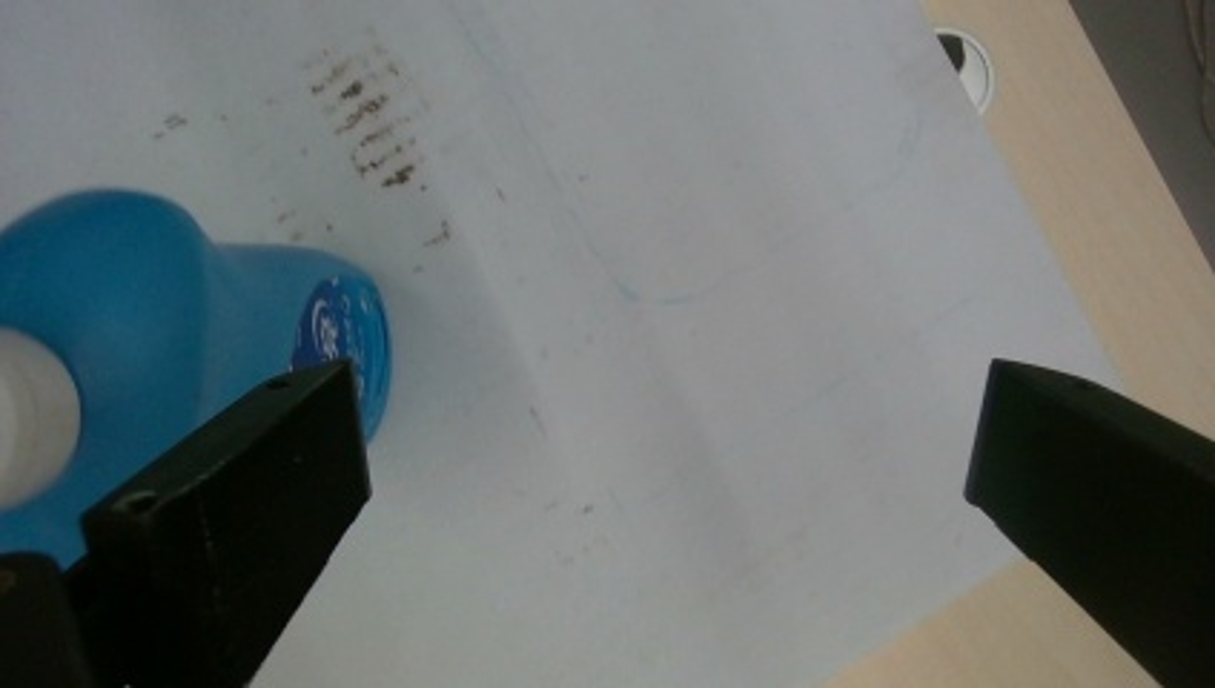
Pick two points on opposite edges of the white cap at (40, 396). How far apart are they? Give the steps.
Actual span ≈ 2.6 cm
Edge pixels: (40, 345), (40, 491)
Apparent span = 491 - 345 = 146 px
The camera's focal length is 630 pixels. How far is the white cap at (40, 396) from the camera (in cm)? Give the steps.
Distance from the camera = focal length · actual span / apparent span = 630 · 2.6 / 146 = 11.2 cm
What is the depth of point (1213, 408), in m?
0.326
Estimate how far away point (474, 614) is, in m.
0.290
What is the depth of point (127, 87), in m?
0.279
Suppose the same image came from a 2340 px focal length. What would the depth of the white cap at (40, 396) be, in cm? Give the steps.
Distance from the camera = focal length · actual span / apparent span = 2340 · 2.6 / 146 = 41.7 cm
